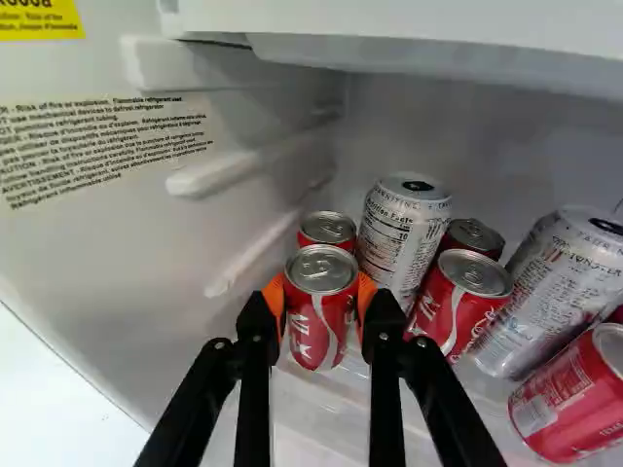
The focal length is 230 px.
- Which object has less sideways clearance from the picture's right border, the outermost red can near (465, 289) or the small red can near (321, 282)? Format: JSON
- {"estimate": "the outermost red can"}
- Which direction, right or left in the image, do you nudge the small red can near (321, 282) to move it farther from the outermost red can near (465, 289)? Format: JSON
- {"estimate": "left"}
